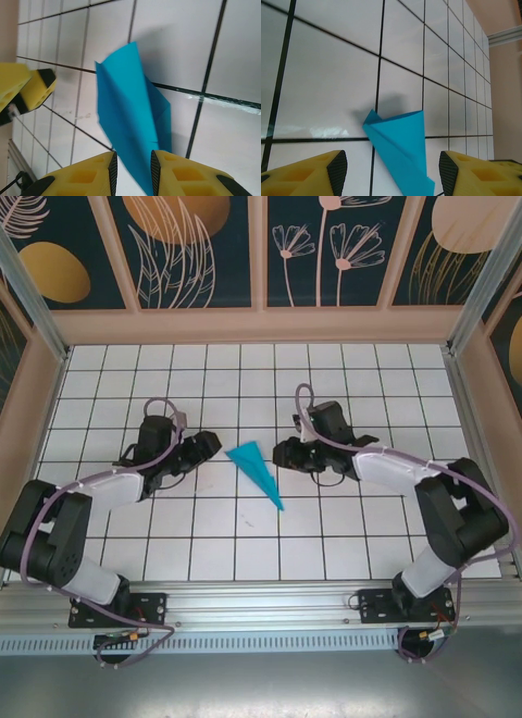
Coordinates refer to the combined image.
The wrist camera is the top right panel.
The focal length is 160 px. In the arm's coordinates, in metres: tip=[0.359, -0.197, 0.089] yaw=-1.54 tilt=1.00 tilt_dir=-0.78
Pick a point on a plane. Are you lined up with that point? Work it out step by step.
Plane: pixel (402, 151)
Going straight down, the gripper lands at: (328, 145)
Offset right in the picture: about 0.076 m
Offset up in the picture: about -0.011 m
Picture right, in the arm's axes = (cos(yaw), sin(yaw)) = (cos(-1.54), sin(-1.54)) = (0.031, -1.000)
Picture up, in the arm's axes = (-sin(yaw), cos(yaw)) = (1.000, 0.031)
Move = offset right * picture right + offset up * picture up = 0.076 * (0.031, -1.000) + (-0.011) * (1.000, 0.031) = (-0.009, -0.076) m
Goal = tip + move = (0.359, -0.197) + (-0.009, -0.076) = (0.350, -0.273) m
Distance to move = sqrt((-0.009)^2 + (-0.076)^2) = 0.077 m
Lined up (within 0.02 m)? 0.077 >= 0.02, so no
